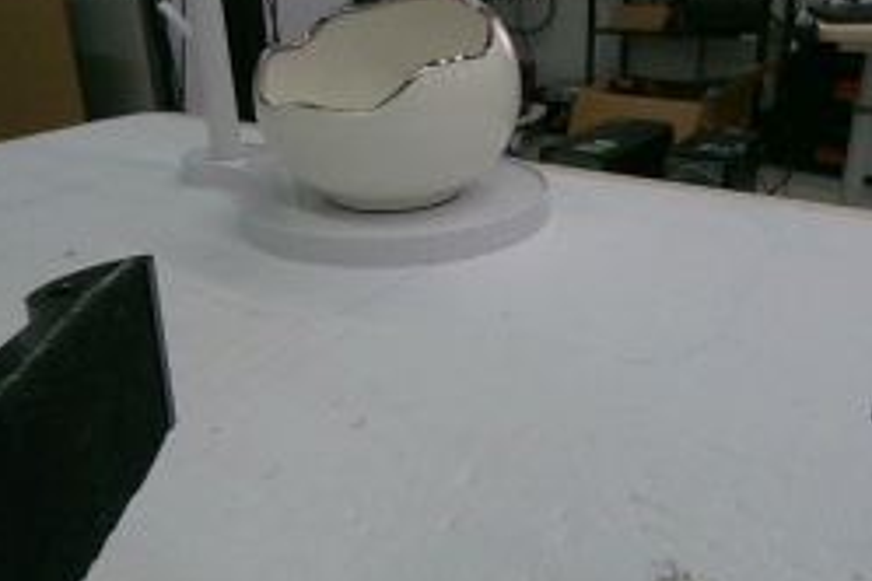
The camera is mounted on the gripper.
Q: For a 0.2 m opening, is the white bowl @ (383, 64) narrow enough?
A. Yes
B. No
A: A.
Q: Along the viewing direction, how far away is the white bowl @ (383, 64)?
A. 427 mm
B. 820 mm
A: A.
